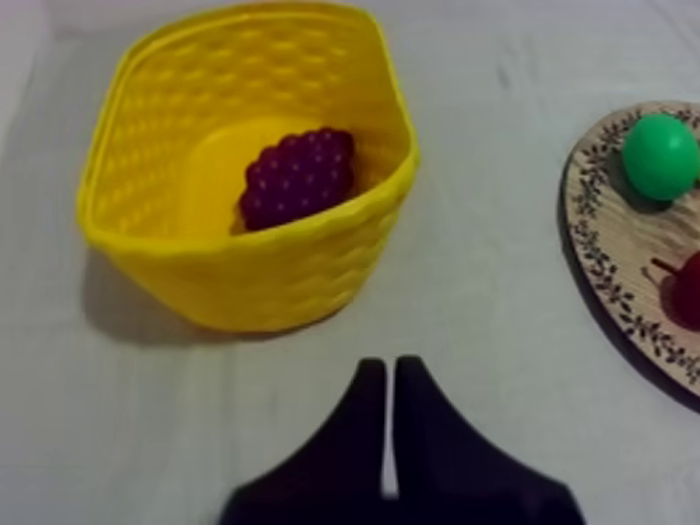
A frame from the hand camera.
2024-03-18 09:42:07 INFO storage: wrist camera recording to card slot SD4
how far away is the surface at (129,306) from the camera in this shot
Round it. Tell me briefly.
Close to 14 inches.
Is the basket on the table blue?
No, the basket is yellow.
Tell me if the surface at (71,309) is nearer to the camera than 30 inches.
yep
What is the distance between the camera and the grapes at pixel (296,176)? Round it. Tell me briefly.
It's 14 inches away.
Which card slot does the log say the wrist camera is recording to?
The log says it is recording to card slot SD4.
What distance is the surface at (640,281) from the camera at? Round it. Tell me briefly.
13 inches, roughly.
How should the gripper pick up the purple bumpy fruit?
Reach in from above and grip gently.
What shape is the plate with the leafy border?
It looks round.
